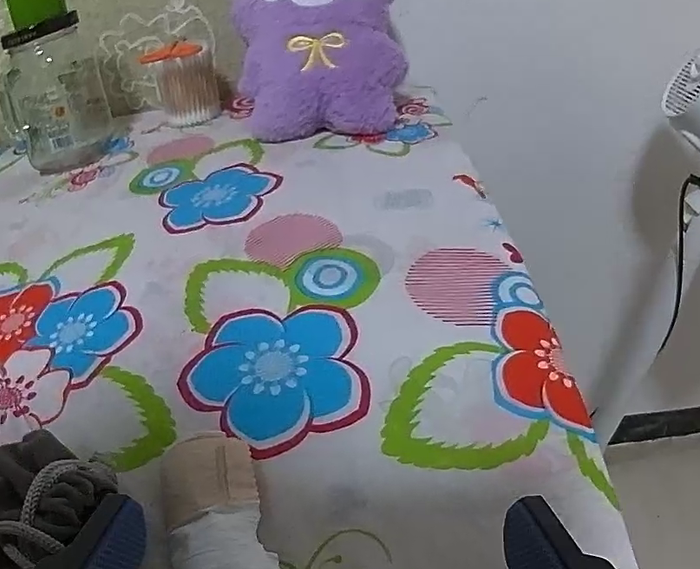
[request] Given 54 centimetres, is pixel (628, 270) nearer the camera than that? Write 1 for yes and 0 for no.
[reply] 0
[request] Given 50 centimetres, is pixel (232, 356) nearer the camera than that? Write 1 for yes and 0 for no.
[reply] 1
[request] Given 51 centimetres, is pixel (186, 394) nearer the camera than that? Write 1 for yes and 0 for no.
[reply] 1
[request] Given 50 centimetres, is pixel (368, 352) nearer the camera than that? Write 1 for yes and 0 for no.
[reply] 1
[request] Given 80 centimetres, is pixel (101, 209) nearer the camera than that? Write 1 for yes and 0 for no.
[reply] 1
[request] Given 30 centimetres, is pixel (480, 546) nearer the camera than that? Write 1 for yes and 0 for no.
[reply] 1
